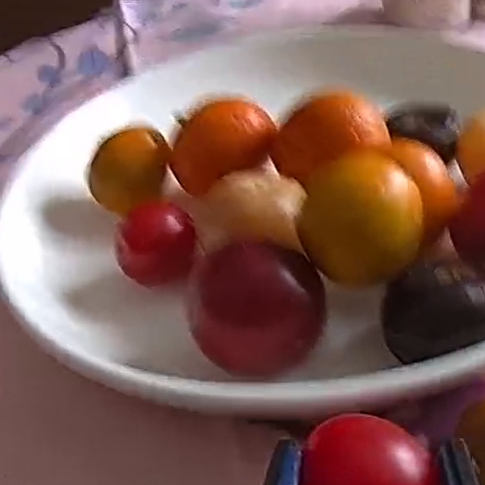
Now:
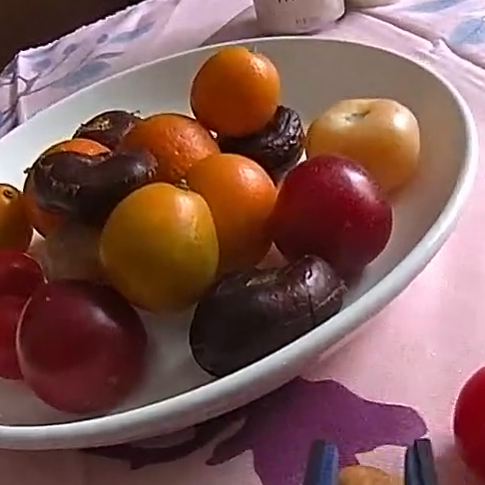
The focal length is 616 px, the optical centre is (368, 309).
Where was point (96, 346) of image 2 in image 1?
[284, 310]
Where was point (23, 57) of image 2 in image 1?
[125, 5]
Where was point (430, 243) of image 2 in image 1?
out of view
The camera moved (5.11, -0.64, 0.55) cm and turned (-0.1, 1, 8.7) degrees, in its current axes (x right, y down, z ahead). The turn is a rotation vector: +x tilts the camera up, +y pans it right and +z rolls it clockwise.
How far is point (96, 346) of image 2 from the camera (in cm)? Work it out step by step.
In image 1: (284, 310)
Lens distortion: too large to triangulate
Depth ≈ 16.1 cm
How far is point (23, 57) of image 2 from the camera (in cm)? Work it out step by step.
In image 1: (125, 5)
Lens distortion: too large to triangulate
Depth ≈ 47.6 cm
